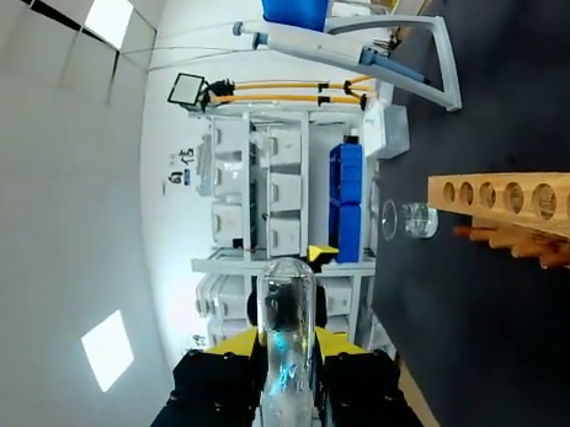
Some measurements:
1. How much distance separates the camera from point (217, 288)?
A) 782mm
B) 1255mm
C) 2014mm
C
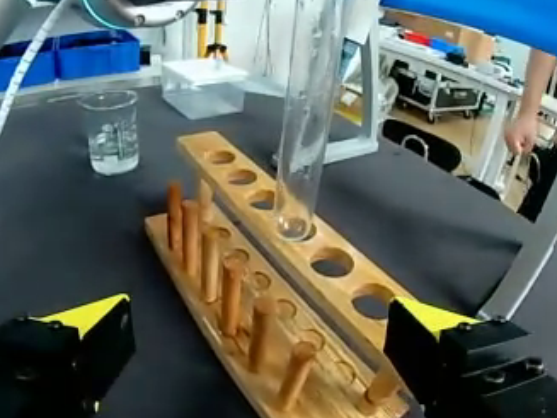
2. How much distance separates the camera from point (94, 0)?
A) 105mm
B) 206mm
B
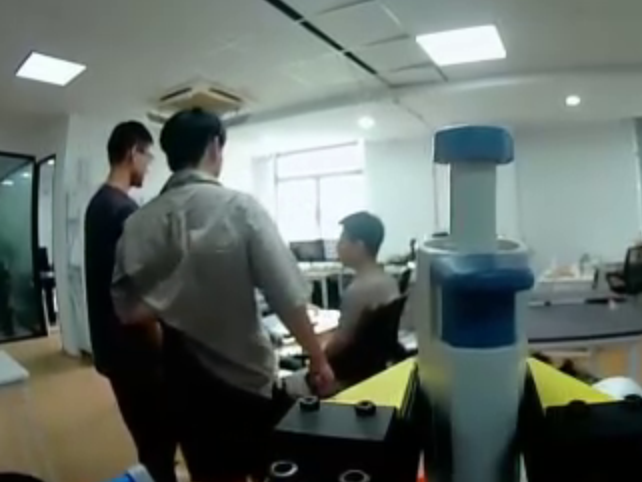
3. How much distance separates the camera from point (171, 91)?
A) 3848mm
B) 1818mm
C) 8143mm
A
